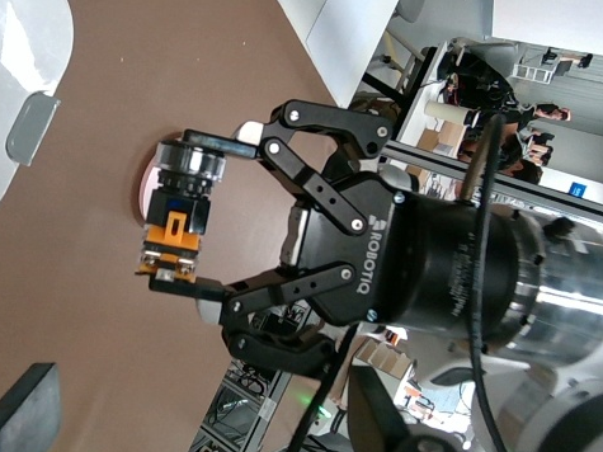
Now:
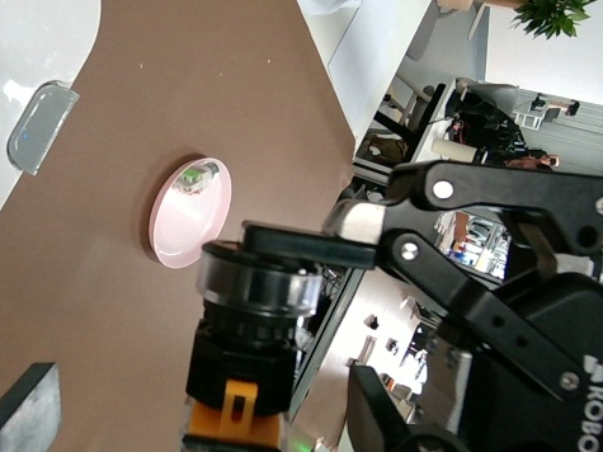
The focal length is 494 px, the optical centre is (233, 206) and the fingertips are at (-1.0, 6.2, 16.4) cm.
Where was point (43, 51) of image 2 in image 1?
[29, 70]
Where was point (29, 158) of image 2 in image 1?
[24, 153]
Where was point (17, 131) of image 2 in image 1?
[12, 133]
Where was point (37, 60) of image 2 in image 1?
[24, 77]
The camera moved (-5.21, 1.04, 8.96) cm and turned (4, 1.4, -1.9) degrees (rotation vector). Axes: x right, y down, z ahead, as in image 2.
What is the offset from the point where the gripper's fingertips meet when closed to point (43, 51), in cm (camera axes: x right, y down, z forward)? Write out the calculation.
Same point in image 1: (29, 70)
Lens distortion: small
Without the rotation = (29, 70) rotated by (-4, -1.4, 1.9) degrees = (22, 98)
Parallax in y = 98 − 51 = 47 px
Pixels from centre = 98 − 206 = -108 px
Depth = (focal length × move down − pixels from centre × move ahead) ÷ parallax = (494 × 1.04 − (-108) × 8.96) ÷ 47 = (513.76 − (-967.68)) ÷ 47 = 1481.44 ÷ 47 = 31.5 cm
Right of the camera = (x − centre x) × depth ÷ focal length = (43 − 233) × 31.5 ÷ 494 = -12.1 cm
Down from the camera = (y − centre y) × depth ÷ focal length = (51 − 206) × 31.5 ÷ 494 = -9.9 cm
From the fingertips = (right, down, depth) − fingertips = (-12.1, -9.9, 31.5) − (-1.0, 6.2, 16.4) = (-11.1, -16.1, 15.1) cm
Would the fingertips close on that exact spot? no
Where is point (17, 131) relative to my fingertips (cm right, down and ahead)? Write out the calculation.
Same point in image 1: (12, 133)
Lens distortion: small
Without the rotation = (12, 133) rotated by (-4, -1.4, 1.9) degrees = (1, 160)
Parallax in y = 160 − 131 = 29 px
Pixels from centre = 160 − 206 = -46 px
Depth = (focal length × move down − pixels from centre × move ahead) ÷ parallax = (494 × 1.04 − (-46) × 8.96) ÷ 29 = (513.76 − (-412.16)) ÷ 29 = 925.92 ÷ 29 = 31.9 cm
Right of the camera ≈ -14.1 cm
Down from the camera ≈ -4.9 cm
From the fingertips = (right, down, depth) − fingertips = (-14.1, -4.9, 31.9) − (-1.0, 6.2, 16.4) = (-13.1, -11.1, 15.5) cm
Would the fingertips close on that exact spot? no
